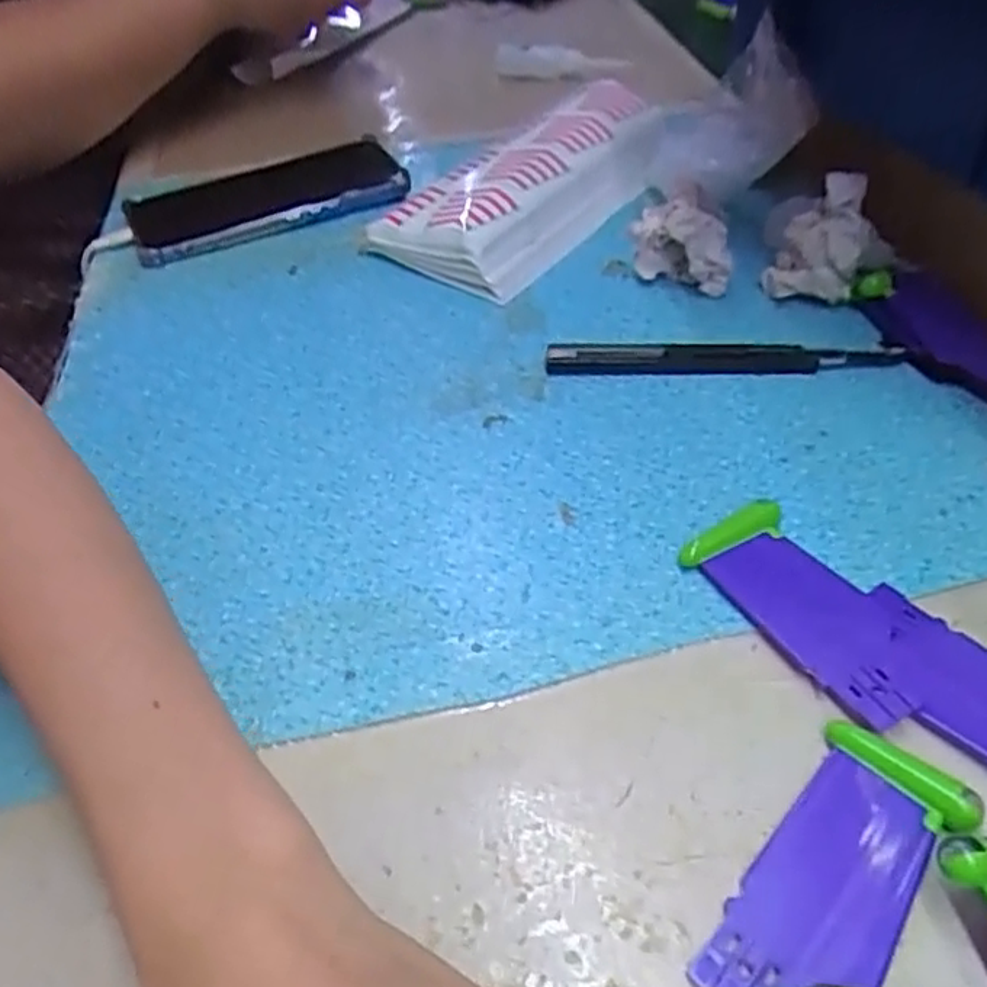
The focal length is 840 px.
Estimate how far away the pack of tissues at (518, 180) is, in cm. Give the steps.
Edges: (409, 268), (662, 109)
Real size across the line of sight ≈ 18.2 cm
Size in the image = sqrt((662 - 409)^2 + (268 - 109)^2) = 299 px
Distance from the camera = focal length * real size / size in the image = 840 * 18.2 / 299 = 51.1 cm
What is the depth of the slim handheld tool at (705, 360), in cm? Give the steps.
Edges: (545, 358), (906, 358)
Real size across the line of sight ≈ 16.9 cm
Size in the image = 906 - 545 = 361 px
Distance from the camera = focal length * real size / size in the image = 840 * 16.9 / 361 = 39.3 cm
